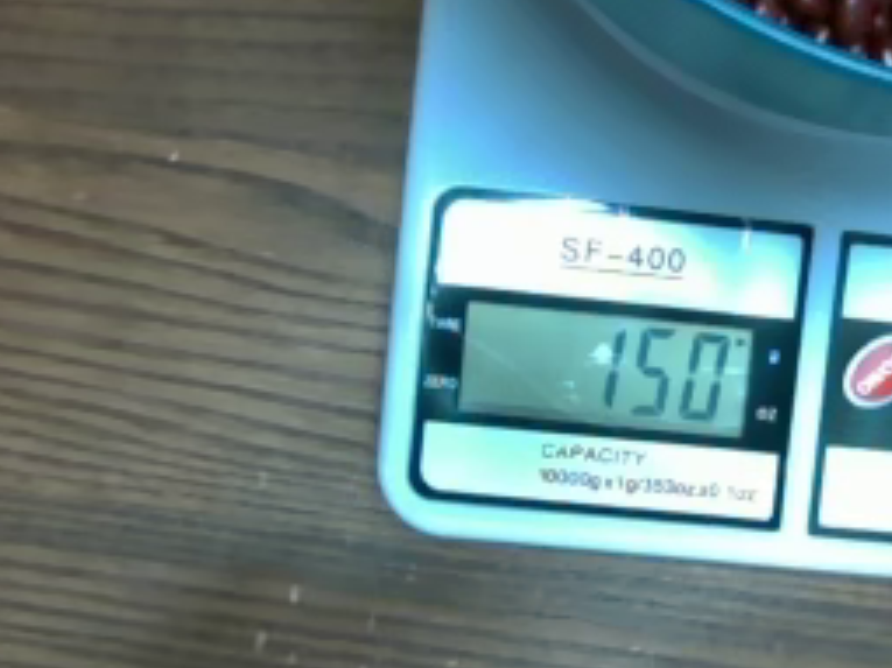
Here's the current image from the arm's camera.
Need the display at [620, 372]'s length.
~0.051 m.

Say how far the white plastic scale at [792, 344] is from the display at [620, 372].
~0.032 m.

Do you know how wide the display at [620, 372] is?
~0.020 m.

